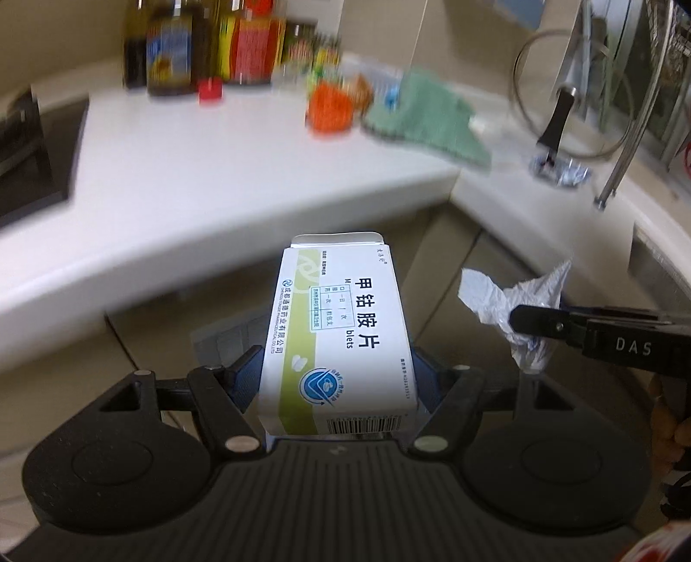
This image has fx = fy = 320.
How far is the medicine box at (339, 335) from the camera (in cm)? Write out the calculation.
Actual size ≈ 6.6 cm
Edge pixels: (266, 339), (407, 332)
Size in the image = √((407 - 266)² + (339 - 332)²) = 141 px
Distance from the camera = focal length × actual size / size in the image = 320 × 6.6 / 141 = 15.0 cm
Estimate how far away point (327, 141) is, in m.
0.327
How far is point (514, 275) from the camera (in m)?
0.347
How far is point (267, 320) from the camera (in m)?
0.349
